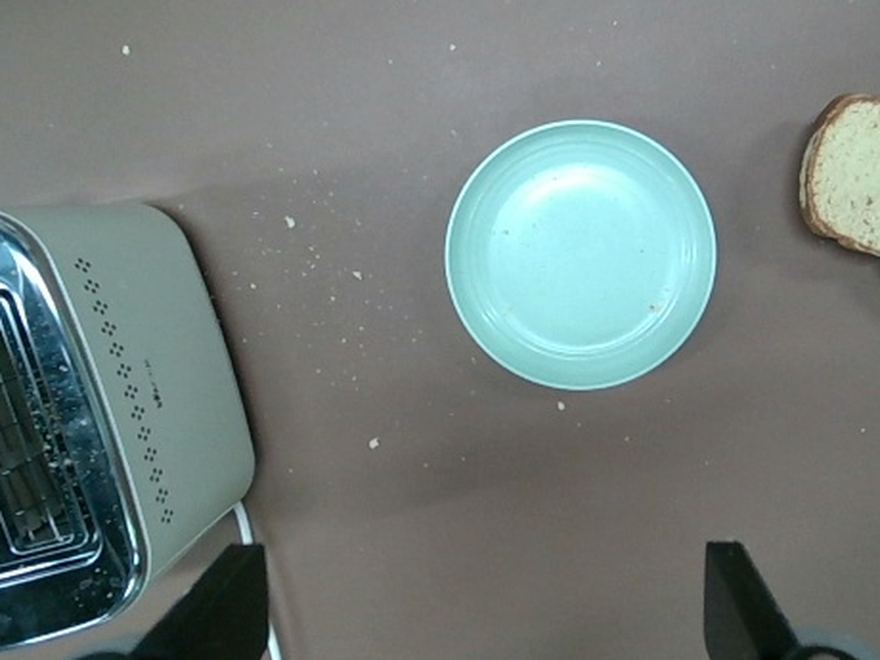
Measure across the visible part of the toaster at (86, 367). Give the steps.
Real span: about 25.0 cm
Edges: (86, 205), (86, 626)
Span in pixels = 626 - 205 = 421 px
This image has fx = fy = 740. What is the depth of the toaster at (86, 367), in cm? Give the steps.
Depth = focal length * real span / span in pixels = 740 * 25.0 / 421 = 43.9 cm
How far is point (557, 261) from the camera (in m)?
0.562
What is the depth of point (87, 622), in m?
0.414
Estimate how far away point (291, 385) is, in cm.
58.2
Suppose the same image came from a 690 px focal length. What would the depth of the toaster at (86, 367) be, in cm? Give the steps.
Depth = focal length * real span / span in pixels = 690 * 25.0 / 421 = 41.0 cm
